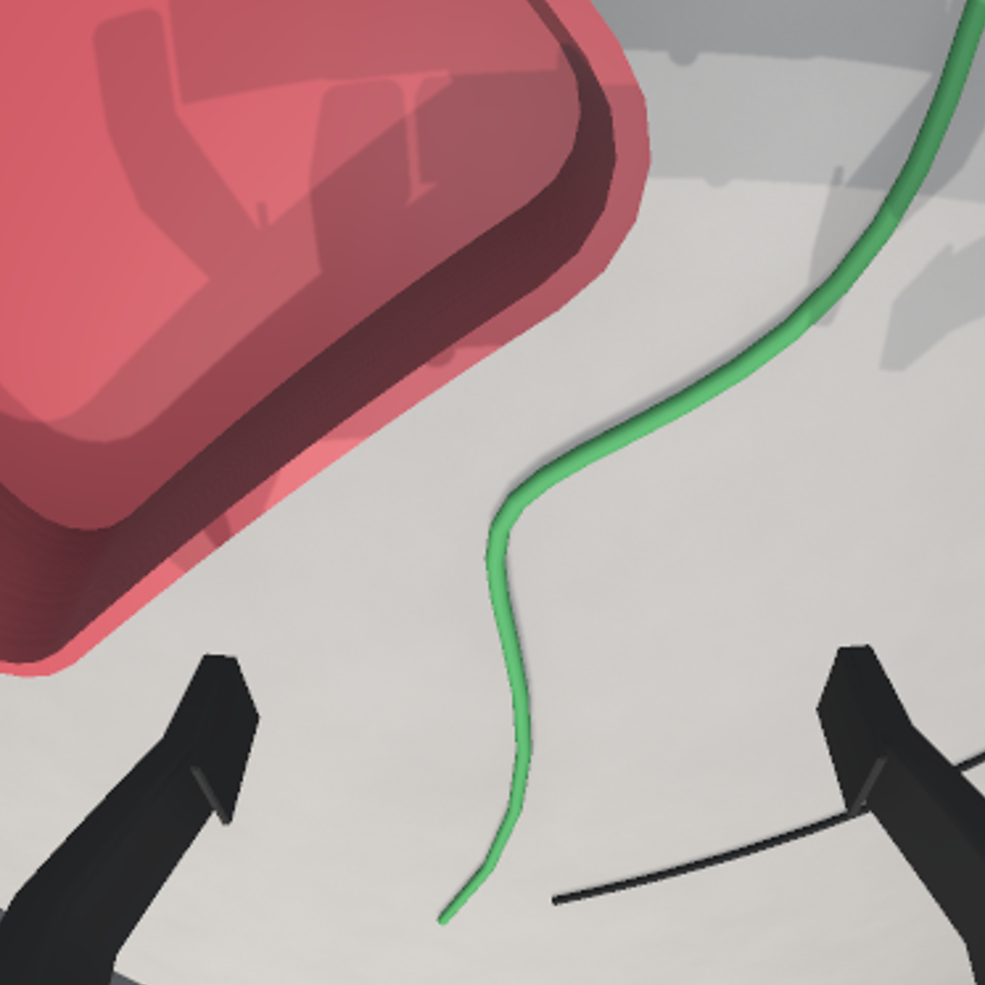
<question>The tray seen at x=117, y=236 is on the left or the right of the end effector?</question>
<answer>Left</answer>
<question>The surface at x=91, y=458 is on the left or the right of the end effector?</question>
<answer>Left</answer>
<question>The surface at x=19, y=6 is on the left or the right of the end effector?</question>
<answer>Left</answer>
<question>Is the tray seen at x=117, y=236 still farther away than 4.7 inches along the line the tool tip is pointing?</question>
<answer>No</answer>
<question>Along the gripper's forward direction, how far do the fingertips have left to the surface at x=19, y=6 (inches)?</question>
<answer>Approx. 2.2 inches</answer>
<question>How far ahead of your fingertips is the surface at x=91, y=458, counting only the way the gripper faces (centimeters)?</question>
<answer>Approx. 5.6 centimeters</answer>
